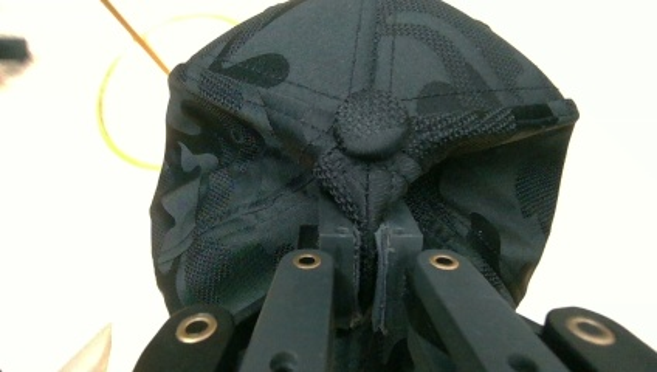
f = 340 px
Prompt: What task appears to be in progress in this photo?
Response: The gripper appears to be grasping a cap in order to handle or move it.

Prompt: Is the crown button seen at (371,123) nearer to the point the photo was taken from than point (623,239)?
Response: Yes.

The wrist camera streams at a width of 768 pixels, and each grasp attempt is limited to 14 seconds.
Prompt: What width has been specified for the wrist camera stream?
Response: 768 pixels

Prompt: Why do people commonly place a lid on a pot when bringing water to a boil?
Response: A lid retains heat and steam, so the water boils sooner.

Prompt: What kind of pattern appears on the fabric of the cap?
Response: The fabric bears a dark camouflage pattern.

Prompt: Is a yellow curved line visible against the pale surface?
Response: Yes, it is.

